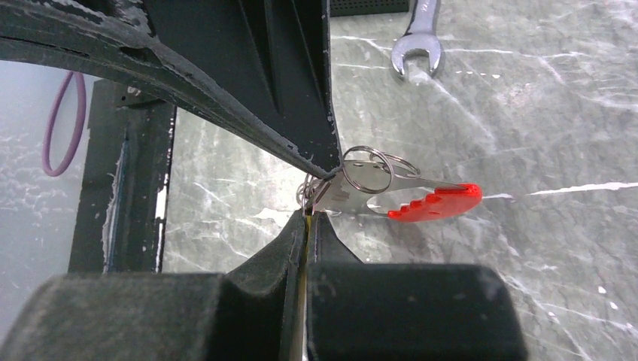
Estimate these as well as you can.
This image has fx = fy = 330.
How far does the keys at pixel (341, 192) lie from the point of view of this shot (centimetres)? Around 15.1 cm.
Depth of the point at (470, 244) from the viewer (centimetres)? Around 24.6 cm.
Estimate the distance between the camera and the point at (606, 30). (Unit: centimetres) 25.4 cm from the camera.
